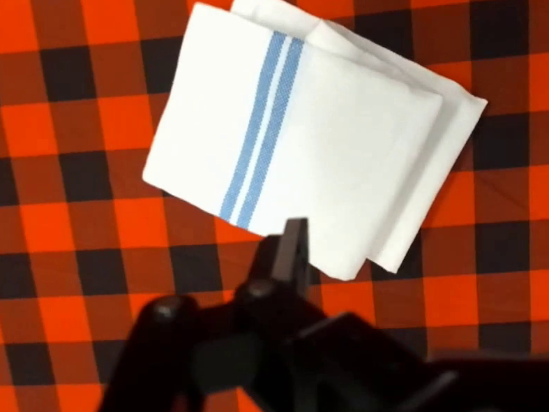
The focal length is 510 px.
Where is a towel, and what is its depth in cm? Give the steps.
Location: (291, 133)
Edges: (170, 97), (399, 191)
Apparent size = √((399 - 170)² + (191 - 97)²) = 248 px
Actual size ≈ 17.9 cm
Depth = focal length · actual size / apparent size = 510 · 17.9 / 248 = 36.8 cm
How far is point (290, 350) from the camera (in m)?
0.10
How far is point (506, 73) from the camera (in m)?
0.37
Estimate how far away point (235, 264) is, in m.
0.42
